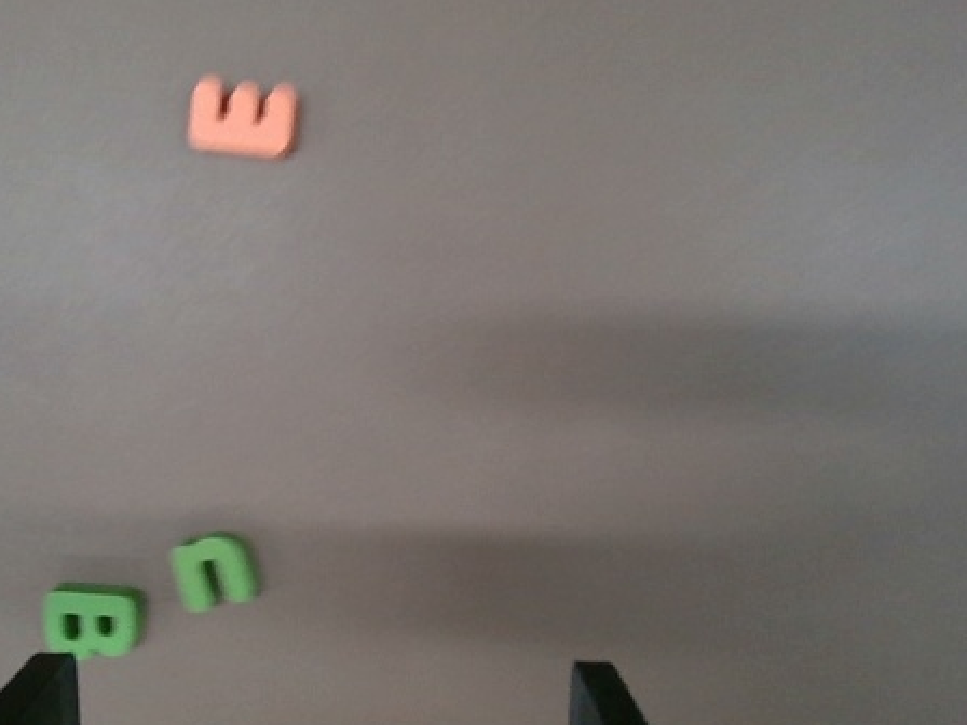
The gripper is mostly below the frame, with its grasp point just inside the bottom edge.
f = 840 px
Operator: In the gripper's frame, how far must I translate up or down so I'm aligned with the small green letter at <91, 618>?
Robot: Move the gripper 2.8cm down.
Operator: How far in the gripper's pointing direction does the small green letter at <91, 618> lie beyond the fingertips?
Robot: I'd say 11.8cm.
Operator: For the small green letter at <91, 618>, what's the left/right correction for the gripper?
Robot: 8.8cm to the left, roughly.
